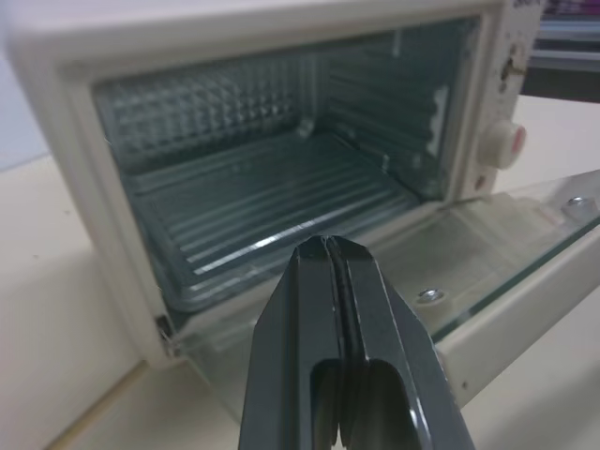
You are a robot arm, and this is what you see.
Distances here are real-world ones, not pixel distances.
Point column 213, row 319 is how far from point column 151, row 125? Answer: My estimate is 23.2cm.
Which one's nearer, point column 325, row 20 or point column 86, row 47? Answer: Point column 86, row 47 is in front.
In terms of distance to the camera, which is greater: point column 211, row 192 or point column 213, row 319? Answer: Point column 211, row 192 is farther.
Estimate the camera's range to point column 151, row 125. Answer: I'd estimate 36.5cm.
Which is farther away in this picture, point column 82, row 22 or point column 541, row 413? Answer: Point column 541, row 413 is further away.
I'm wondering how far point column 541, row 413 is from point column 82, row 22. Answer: Best guess: 26.7cm.
